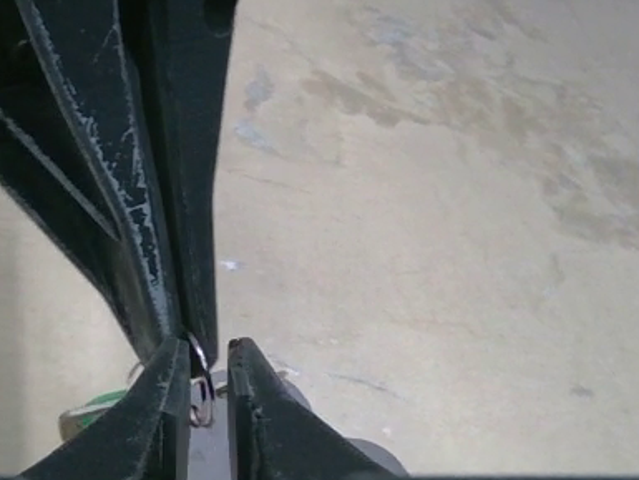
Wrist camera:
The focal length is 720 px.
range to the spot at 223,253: 12.1 in
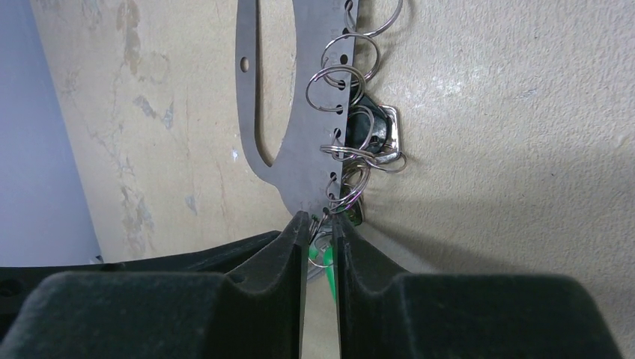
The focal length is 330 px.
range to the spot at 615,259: 3.8 in
